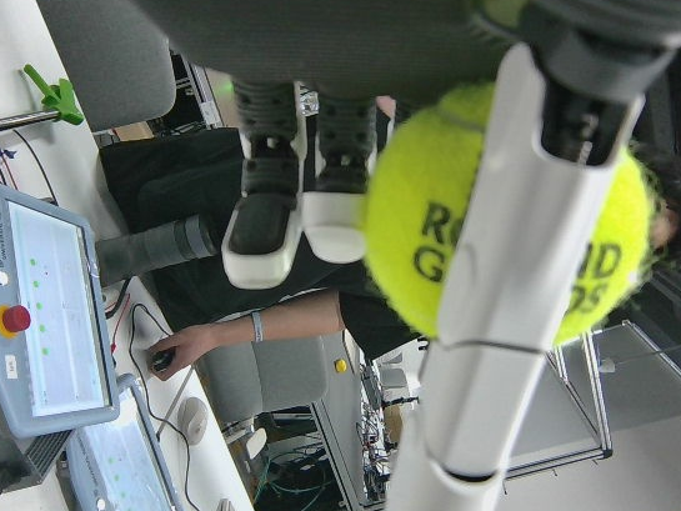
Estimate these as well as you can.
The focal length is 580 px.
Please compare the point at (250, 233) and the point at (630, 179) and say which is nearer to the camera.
The point at (630, 179)
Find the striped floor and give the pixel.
Not in this picture
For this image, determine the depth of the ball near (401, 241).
13.3 centimeters
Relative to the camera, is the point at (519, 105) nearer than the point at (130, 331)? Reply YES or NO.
YES
